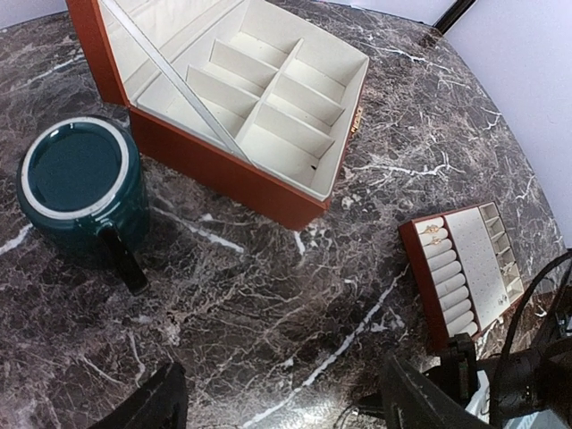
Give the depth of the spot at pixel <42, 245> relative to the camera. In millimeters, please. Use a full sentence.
The distance between the lens and the spot at pixel <42, 245> is 197 millimeters.
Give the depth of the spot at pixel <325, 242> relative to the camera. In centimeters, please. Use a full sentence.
The spot at pixel <325, 242> lies at roughly 28.7 centimeters from the camera.
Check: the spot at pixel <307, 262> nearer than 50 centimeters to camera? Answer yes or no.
Yes
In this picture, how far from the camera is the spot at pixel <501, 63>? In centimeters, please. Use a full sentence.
From the viewpoint of this photo, the spot at pixel <501, 63> is 60.0 centimeters away.
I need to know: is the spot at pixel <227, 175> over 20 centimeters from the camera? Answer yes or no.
Yes
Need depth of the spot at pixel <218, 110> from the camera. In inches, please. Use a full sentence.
From the viewpoint of this photo, the spot at pixel <218, 110> is 11.5 inches away.
